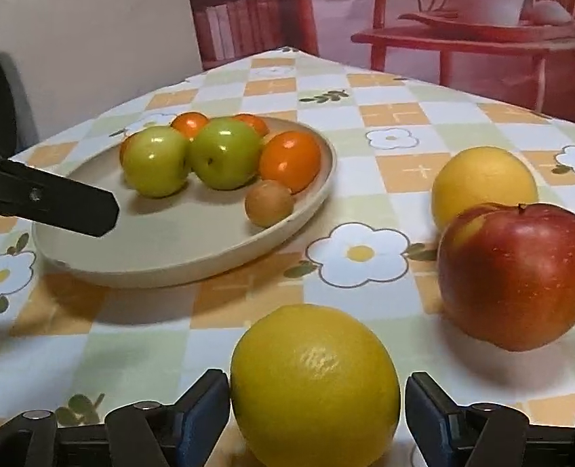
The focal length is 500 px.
Query: Can you tell me whether the yellow citrus fruit at x=316, y=388 or the red apple at x=519, y=276 is closer to the camera?
Result: the yellow citrus fruit
Query: Less than 50 cm from the camera: is that where the spot at pixel x=493, y=364 is? Reply YES or NO.
Result: YES
Query: Say which is more distant from the camera: the spot at pixel x=255, y=30 or the spot at pixel x=74, y=89.
Result: the spot at pixel x=74, y=89
Query: camera to the spot at pixel x=30, y=200 distance pls
Result: roughly 16.7 cm
Query: How much more remote from the camera is the spot at pixel x=419, y=322 than the spot at pixel x=525, y=436?
Result: roughly 13.9 cm
